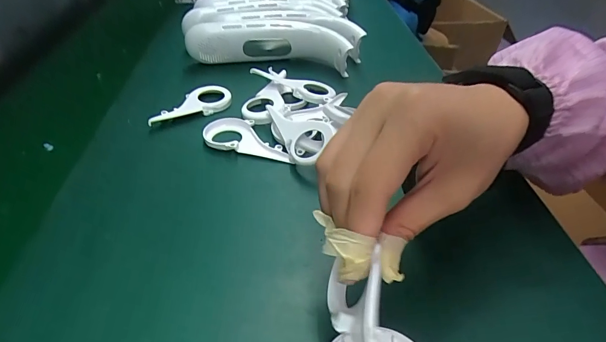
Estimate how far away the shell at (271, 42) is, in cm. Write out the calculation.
Endpoints: (186, 33), (352, 49)
Actual size ≈ 21.1 cm
Size in pixels = √((352 - 186)² + (49 - 33)²) = 167 px
Focal length ≈ 370 px
Distance from the camera = focal length × actual size / size in pixels = 370 × 21.1 / 167 = 46.7 cm
